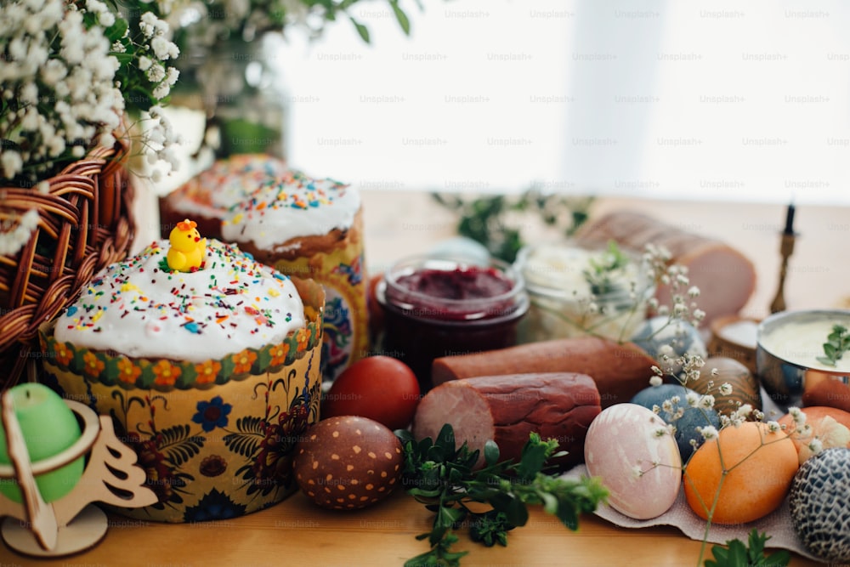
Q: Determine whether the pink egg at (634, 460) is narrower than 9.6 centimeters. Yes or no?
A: yes
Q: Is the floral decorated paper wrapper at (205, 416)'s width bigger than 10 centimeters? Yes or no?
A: yes
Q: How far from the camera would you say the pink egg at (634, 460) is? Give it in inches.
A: 22.3 inches
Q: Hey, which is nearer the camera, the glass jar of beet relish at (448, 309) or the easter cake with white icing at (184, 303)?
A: the easter cake with white icing
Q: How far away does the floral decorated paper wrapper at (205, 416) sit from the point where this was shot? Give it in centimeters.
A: 54.8 centimeters
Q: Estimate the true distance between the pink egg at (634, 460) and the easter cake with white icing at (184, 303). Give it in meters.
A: 0.231 meters
